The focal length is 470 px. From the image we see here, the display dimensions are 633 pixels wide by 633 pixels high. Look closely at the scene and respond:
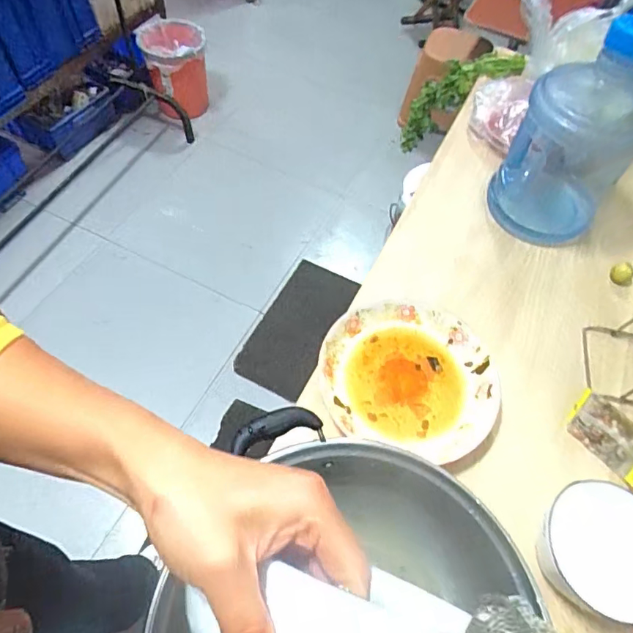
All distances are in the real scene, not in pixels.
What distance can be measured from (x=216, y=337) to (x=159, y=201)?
0.61 metres

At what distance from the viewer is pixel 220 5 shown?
2.20 meters

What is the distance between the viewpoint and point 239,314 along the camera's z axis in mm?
1459

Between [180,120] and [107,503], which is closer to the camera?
[107,503]

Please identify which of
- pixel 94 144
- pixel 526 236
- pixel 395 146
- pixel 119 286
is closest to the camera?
pixel 526 236

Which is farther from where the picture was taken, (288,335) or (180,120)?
(180,120)

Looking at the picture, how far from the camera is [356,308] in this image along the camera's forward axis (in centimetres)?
57.6

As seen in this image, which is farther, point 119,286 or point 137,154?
point 137,154

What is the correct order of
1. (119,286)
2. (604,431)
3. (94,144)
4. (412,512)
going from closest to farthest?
(412,512) → (604,431) → (119,286) → (94,144)

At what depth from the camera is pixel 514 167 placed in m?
0.71

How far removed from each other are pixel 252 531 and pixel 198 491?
28 millimetres

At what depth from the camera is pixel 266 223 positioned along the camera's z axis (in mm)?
1639

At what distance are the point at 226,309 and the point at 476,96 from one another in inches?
36.73

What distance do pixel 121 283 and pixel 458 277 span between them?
1.23 m

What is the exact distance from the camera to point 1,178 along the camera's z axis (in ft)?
5.12

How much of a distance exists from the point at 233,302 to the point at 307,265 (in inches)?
10.74

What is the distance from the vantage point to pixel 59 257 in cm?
154.8

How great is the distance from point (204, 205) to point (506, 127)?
1179 millimetres

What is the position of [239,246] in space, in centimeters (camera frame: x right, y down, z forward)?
(-25.7, -23.3, 157.2)

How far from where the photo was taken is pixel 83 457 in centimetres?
22.1

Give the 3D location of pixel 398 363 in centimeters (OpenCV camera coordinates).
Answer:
(9.8, 5.6, 56.5)

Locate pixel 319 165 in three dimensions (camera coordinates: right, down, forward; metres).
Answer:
(0.010, -0.585, 1.834)

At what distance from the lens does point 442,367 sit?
0.56 m
